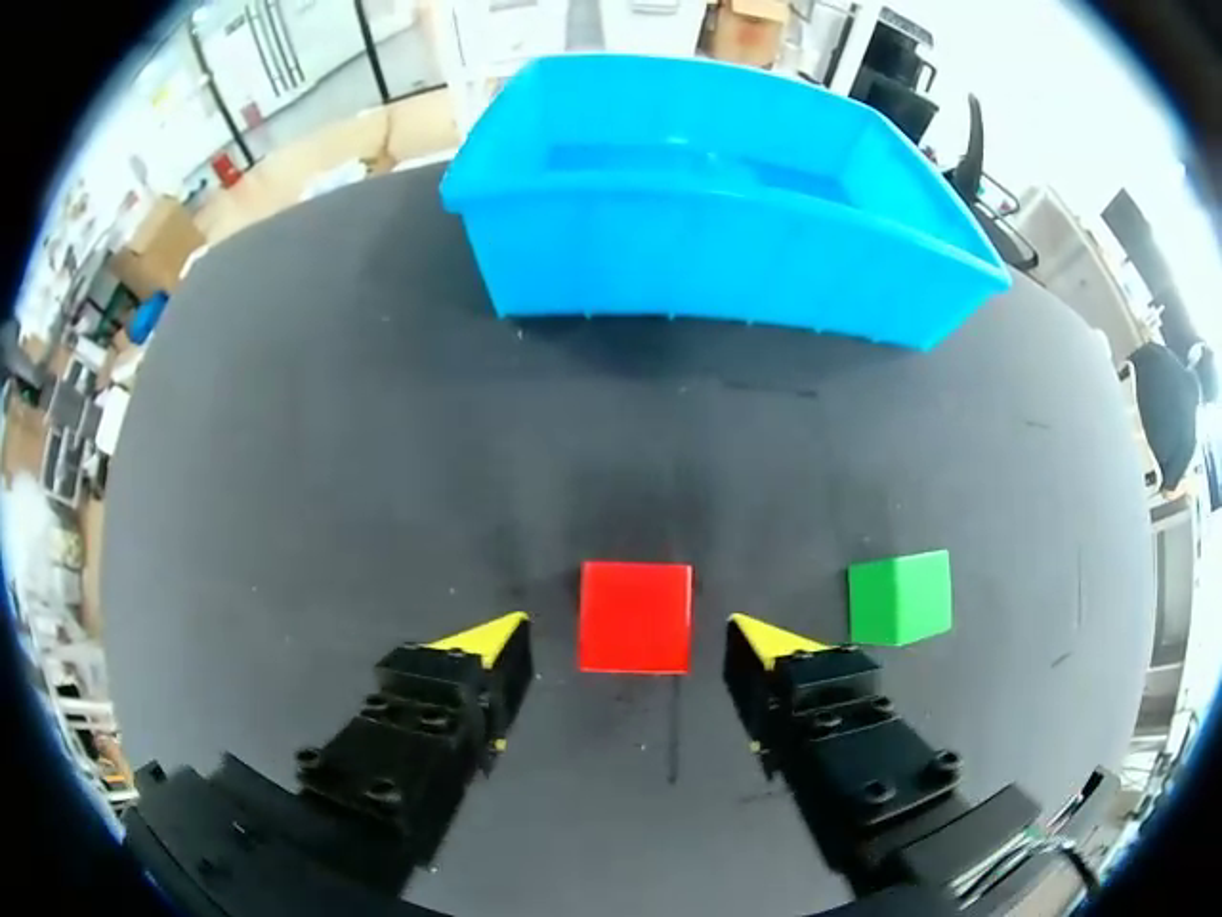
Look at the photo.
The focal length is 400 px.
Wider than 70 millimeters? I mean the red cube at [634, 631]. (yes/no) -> no
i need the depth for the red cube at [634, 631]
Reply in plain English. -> The distance between the camera and the red cube at [634, 631] comes out to 99 millimeters.
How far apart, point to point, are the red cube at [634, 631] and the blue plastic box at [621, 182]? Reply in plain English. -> A string stretched from the red cube at [634, 631] to the blue plastic box at [621, 182] would measure 124 millimeters.
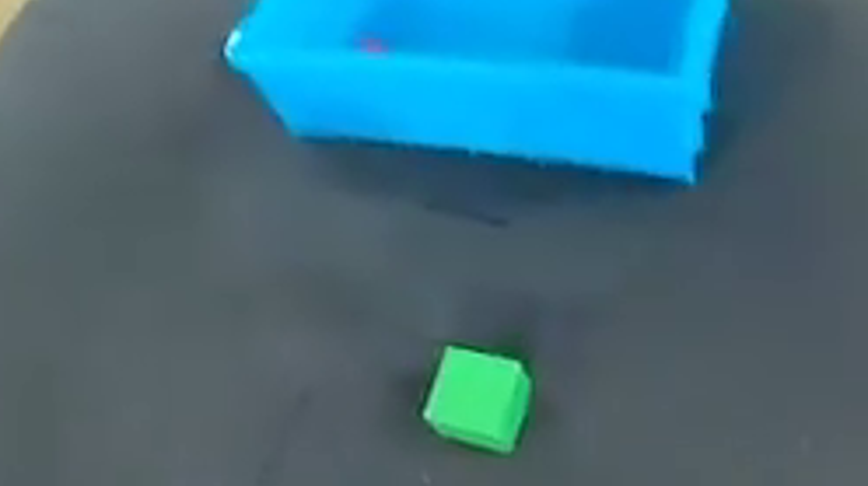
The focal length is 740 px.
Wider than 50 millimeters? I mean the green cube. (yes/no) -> no
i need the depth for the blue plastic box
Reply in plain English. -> The distance between the camera and the blue plastic box comes out to 395 millimeters.
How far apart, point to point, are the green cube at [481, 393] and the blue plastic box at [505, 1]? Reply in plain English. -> A string stretched from the green cube at [481, 393] to the blue plastic box at [505, 1] would measure 234 millimeters.
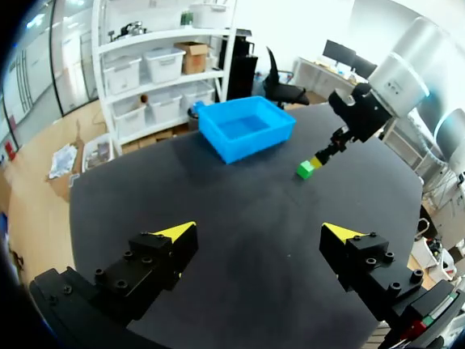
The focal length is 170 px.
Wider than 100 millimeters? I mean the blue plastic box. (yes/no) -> yes
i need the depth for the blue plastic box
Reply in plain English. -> The distance between the camera and the blue plastic box comes out to 521 millimeters.
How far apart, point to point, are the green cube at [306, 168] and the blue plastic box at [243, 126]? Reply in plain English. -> A string stretched from the green cube at [306, 168] to the blue plastic box at [243, 126] would measure 236 millimeters.
